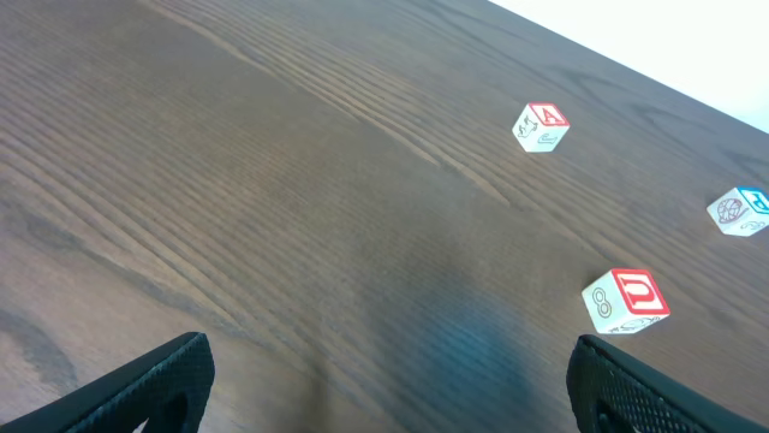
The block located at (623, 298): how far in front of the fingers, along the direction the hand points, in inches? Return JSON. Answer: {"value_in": 4.5}
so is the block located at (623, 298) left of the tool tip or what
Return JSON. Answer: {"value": false}
